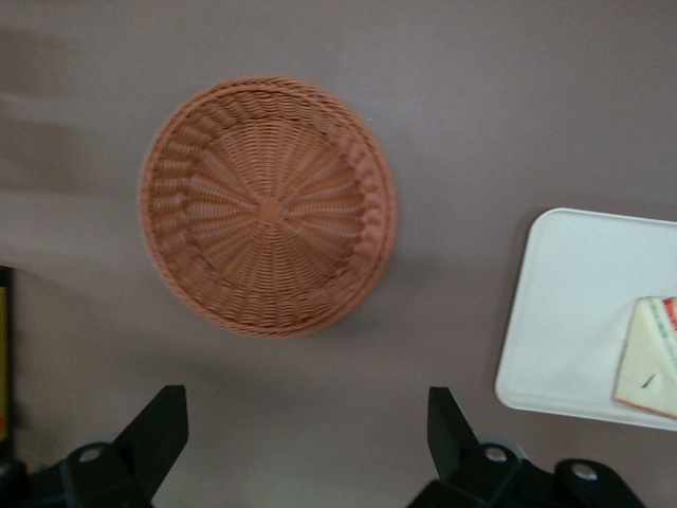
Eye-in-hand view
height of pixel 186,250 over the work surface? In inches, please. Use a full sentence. Pixel 186,250 is 0.9 inches above the work surface.
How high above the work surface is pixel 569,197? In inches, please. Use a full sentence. Measured up from the work surface, pixel 569,197 is at 0.0 inches.
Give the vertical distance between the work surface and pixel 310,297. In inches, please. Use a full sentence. Pixel 310,297 is 0.9 inches above the work surface.
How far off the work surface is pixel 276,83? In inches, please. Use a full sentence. Pixel 276,83 is 2.2 inches above the work surface.
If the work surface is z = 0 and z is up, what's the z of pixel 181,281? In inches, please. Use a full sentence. Pixel 181,281 is 1.9 inches above the work surface.
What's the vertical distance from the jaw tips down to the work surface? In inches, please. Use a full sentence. To bring its tips level with the work surface, the hand must descend 14.1 inches.
